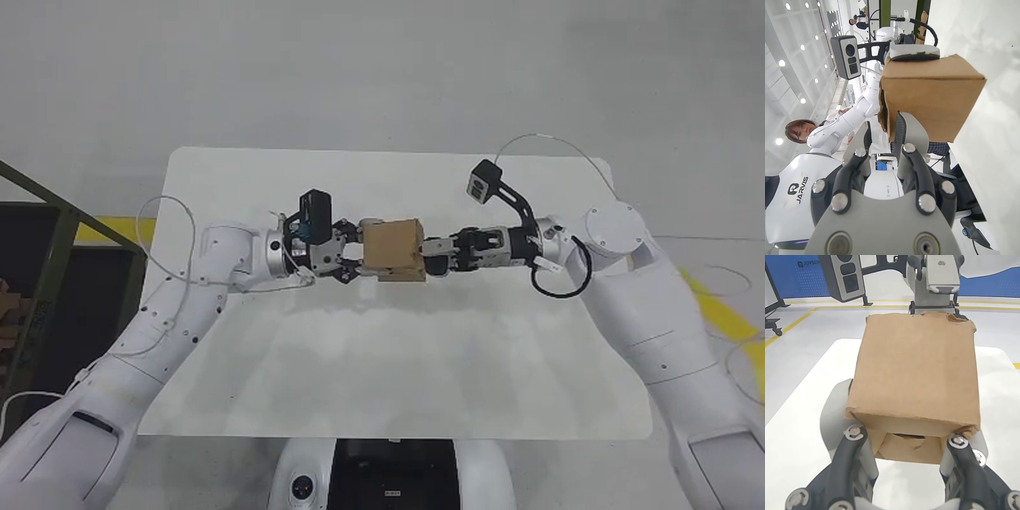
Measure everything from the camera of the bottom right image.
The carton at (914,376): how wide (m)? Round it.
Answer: I'd estimate 0.07m.
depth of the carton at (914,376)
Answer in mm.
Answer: I'd estimate 95mm.
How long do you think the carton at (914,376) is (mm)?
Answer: 105mm, roughly.
